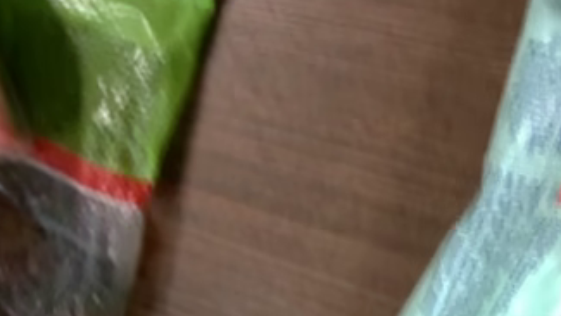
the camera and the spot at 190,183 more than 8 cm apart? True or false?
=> true
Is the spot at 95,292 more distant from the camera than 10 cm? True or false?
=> true
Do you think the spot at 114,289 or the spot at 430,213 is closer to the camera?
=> Of the spot at 114,289 and the spot at 430,213, nearest the camera position is the spot at 430,213.
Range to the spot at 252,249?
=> The spot at 252,249 is at a depth of 17.5 cm.
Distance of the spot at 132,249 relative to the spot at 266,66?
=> Straight-line distance, the spot at 266,66 to the spot at 132,249: 7.4 cm.
